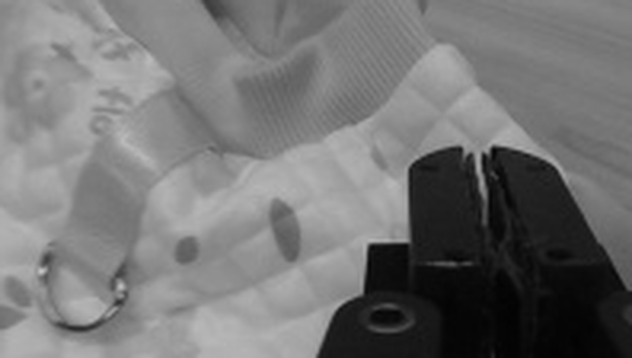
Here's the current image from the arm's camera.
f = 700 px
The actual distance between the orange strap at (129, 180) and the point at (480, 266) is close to 0.101 meters.
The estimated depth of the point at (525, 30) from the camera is 0.211 meters.
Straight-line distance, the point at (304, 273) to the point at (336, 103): 0.044 meters.
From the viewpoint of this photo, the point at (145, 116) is 0.164 meters away.
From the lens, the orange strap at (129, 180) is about 0.157 meters away.
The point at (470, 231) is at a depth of 0.080 meters.
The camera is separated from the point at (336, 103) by 0.166 meters.
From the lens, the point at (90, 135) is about 0.165 meters away.
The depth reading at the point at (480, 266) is 0.074 meters.
